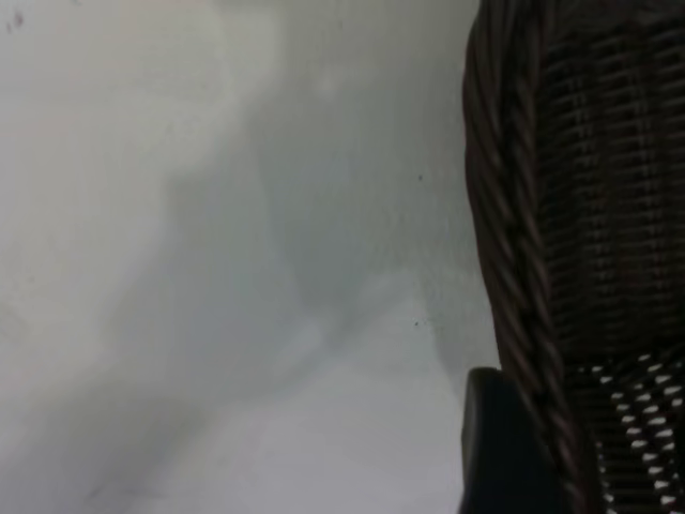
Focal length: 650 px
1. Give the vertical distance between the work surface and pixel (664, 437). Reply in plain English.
Its height is 2.9 centimetres.
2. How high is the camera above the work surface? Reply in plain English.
The camera is at 25.8 centimetres.
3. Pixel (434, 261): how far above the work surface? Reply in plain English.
Its height is 0.0 centimetres.
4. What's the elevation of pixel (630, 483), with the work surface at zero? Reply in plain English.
Its height is 3.4 centimetres.
